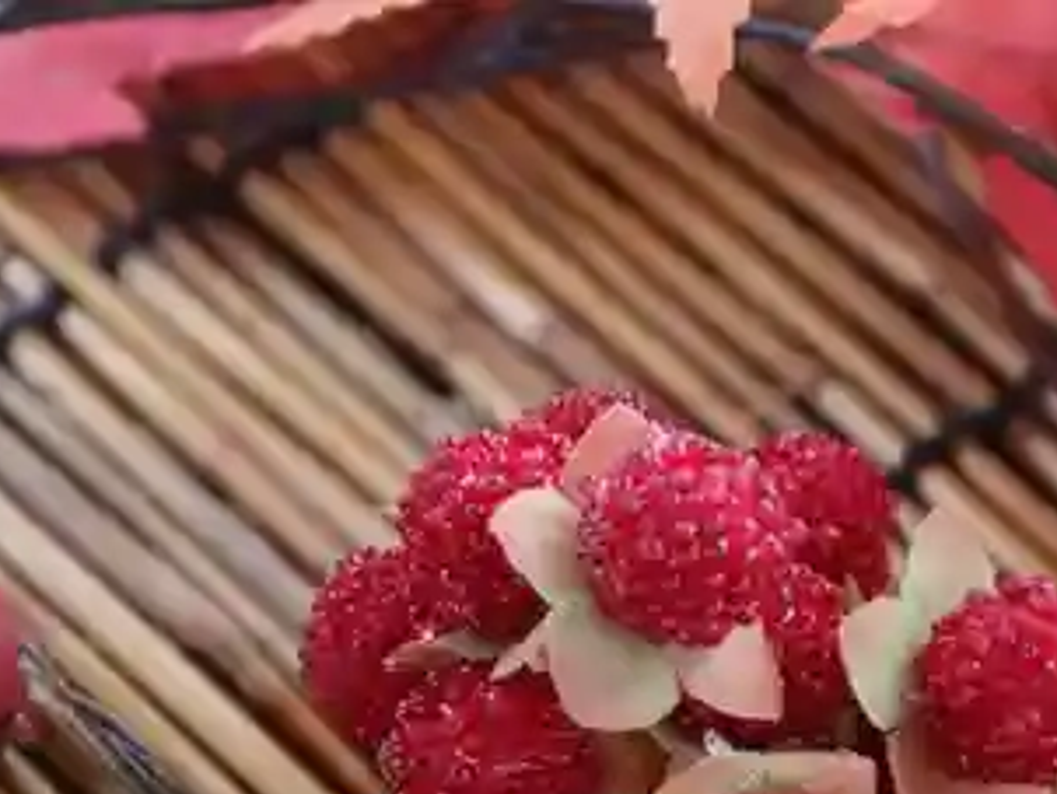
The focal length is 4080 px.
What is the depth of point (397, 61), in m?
0.337
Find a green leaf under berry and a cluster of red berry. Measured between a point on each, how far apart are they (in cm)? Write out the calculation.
Green leaf under berry: at (782, 778), depth ≈ 26.2 cm
Cluster of red berry: at (645, 718), depth ≈ 26.0 cm
Offset in the image plane ≈ 1.0 cm
Depth offset = 26.2 − 26.0 = 0.2 cm
Distance = √(offset in the image plane² + depth offset²) = √(1.0² + 0.2²) = 1.0 cm
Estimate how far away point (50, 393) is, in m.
0.317
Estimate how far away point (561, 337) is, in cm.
32.2
